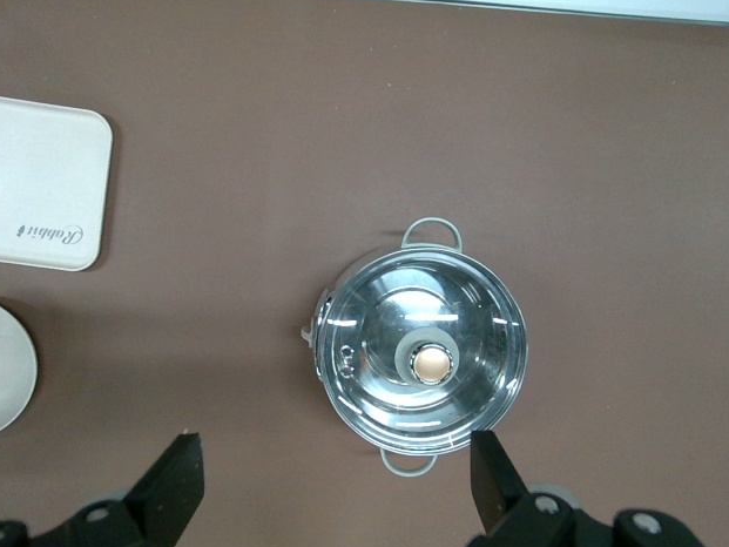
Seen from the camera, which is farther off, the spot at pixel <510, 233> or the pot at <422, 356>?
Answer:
the spot at pixel <510, 233>
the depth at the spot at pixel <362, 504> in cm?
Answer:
66.2 cm
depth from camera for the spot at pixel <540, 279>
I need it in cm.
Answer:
65.6 cm
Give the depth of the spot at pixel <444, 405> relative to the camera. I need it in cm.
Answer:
58.9 cm
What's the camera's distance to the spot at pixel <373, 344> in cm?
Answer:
61.6 cm
